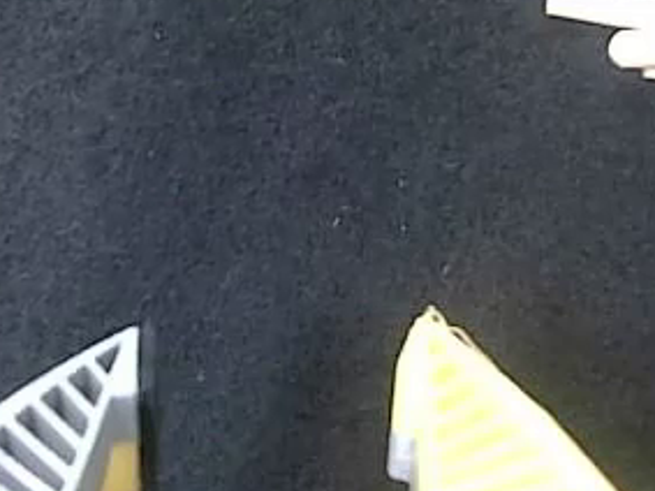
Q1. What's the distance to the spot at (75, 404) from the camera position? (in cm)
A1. 11.8cm

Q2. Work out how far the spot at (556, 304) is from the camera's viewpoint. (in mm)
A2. 161mm

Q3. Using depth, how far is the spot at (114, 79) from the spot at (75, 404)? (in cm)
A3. 6.9cm

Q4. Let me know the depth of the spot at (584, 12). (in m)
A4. 0.171m

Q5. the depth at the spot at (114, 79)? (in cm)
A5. 17.0cm

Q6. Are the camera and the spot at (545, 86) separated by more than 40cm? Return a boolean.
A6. False

